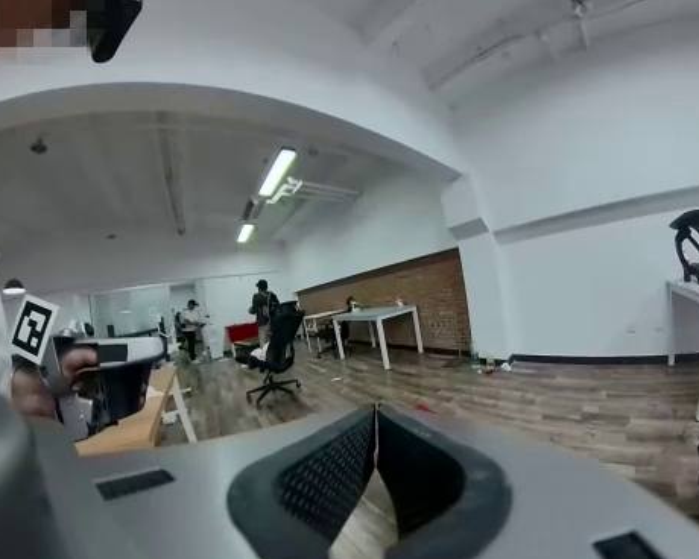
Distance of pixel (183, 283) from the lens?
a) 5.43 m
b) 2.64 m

a

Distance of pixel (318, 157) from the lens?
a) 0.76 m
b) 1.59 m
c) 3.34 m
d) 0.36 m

c

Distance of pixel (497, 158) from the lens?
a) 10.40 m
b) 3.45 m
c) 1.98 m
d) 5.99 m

c

